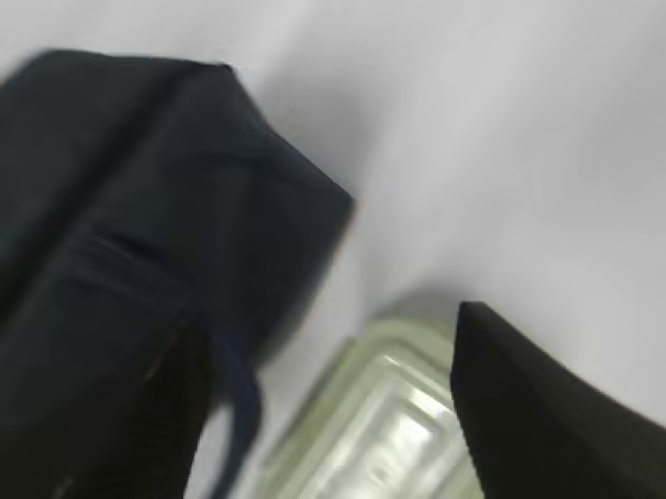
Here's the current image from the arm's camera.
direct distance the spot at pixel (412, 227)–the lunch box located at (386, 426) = 0.125 metres
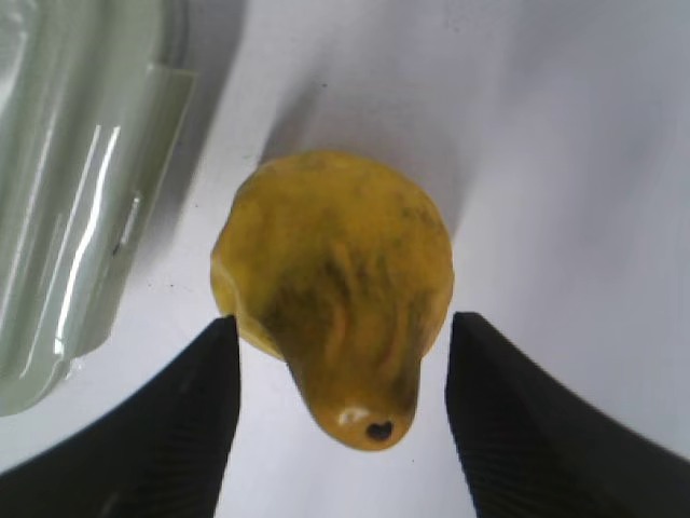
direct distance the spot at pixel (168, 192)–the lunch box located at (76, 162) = 0.062 metres
